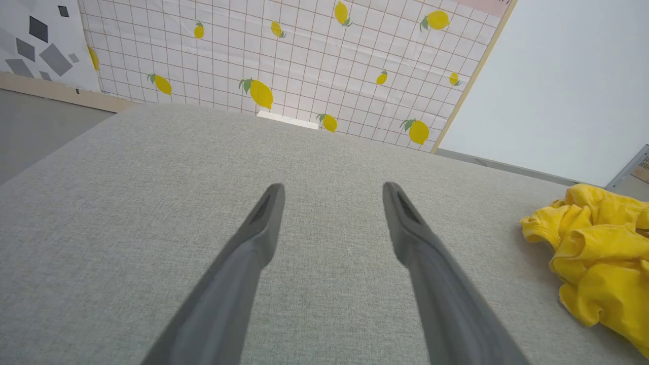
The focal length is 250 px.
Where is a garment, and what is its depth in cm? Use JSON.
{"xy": [598, 253], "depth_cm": 18.9}
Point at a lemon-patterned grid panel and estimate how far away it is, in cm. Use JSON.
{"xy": [303, 50], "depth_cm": 78.4}
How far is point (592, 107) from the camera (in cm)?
106.9
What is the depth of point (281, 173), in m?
0.274
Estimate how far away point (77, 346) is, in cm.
12.3
